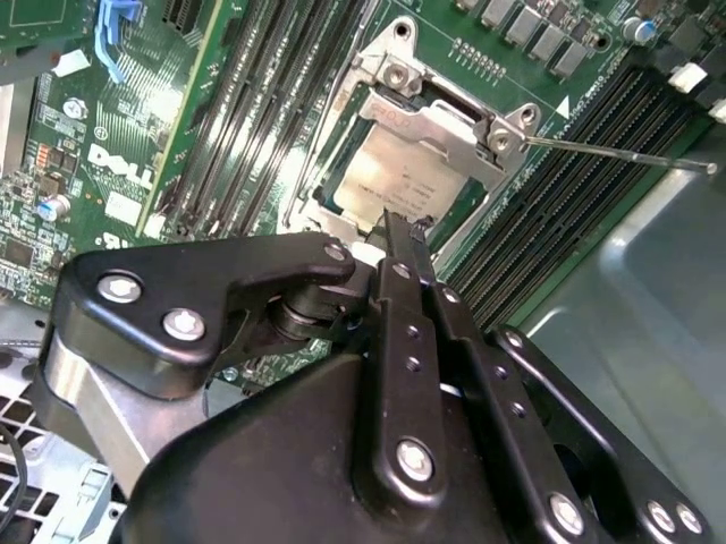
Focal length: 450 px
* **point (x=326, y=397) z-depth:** 7 centimeters
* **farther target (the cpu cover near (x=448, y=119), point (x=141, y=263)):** the cpu cover near (x=448, y=119)
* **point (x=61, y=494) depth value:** 22 centimeters
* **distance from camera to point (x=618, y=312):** 17 centimeters
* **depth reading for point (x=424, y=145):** 17 centimeters
